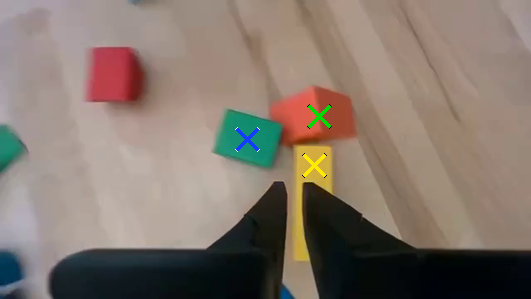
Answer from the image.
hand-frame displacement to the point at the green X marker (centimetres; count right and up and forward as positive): [2, 2, 6]
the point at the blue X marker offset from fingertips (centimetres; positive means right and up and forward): [-2, 1, 6]
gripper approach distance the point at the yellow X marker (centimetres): 6
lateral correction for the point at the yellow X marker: right
